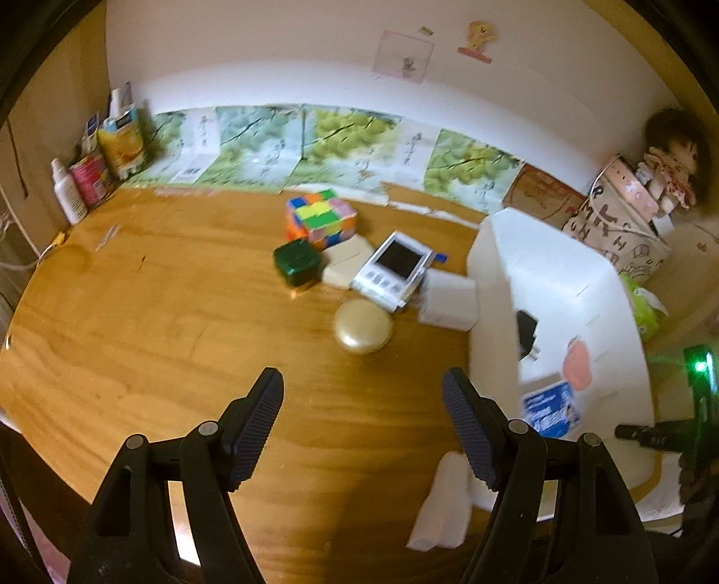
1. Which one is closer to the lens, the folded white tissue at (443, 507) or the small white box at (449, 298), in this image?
Should be the folded white tissue.
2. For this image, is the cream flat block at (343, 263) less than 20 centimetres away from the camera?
Nope.
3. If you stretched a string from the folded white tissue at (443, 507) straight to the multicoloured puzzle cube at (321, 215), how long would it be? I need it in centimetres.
~28.6 centimetres
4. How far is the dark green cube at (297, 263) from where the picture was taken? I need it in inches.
Its depth is about 9.5 inches.
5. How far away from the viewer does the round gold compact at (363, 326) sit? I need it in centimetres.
I'd say 24.5 centimetres.
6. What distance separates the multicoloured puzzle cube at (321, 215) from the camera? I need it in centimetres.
26.1 centimetres, roughly.
